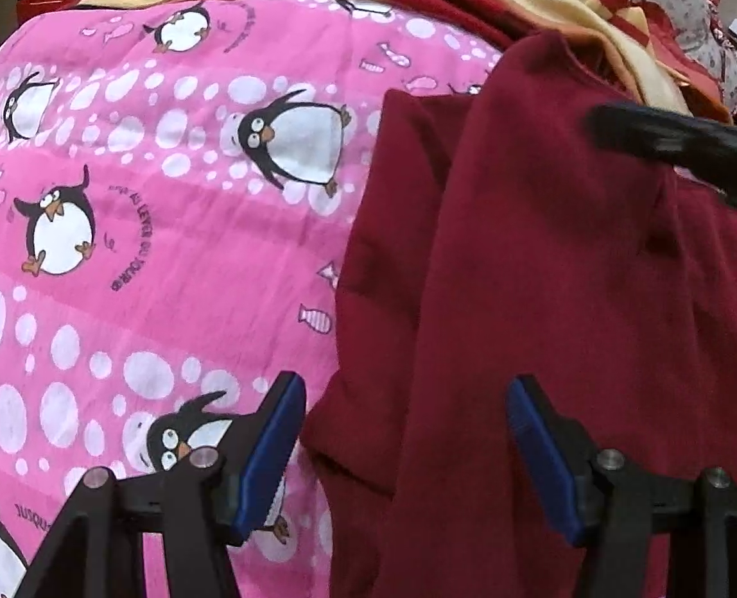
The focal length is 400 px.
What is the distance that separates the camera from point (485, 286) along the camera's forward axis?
0.128 meters

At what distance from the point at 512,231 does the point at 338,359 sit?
0.078 meters

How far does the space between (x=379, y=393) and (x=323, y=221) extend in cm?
7.7

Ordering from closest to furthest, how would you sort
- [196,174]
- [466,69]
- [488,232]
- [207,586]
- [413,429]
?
[207,586]
[413,429]
[488,232]
[196,174]
[466,69]

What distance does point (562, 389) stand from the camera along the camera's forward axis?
122 mm

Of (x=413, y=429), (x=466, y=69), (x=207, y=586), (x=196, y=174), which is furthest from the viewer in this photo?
(x=466, y=69)

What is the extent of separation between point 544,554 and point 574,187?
5.39 inches

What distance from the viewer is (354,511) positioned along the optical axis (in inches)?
4.53

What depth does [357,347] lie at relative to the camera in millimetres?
137

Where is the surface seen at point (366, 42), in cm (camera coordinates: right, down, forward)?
(-0.4, -14.0, 18.3)

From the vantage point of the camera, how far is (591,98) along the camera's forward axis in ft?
0.470

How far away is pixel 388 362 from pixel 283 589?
0.089 meters

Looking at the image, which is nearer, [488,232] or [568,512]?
[568,512]

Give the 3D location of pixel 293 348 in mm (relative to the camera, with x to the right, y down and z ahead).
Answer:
(-28, 18, 143)

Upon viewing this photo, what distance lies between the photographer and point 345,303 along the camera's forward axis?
0.485 ft

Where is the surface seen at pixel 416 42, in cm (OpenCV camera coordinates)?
(2.5, -15.1, 19.5)

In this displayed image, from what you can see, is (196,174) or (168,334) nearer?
(168,334)

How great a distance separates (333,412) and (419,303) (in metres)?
0.048

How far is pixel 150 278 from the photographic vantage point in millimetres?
132

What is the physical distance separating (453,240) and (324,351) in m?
0.063

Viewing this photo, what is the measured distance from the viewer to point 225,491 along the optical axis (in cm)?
7.0

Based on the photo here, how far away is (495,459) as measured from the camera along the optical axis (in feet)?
0.357
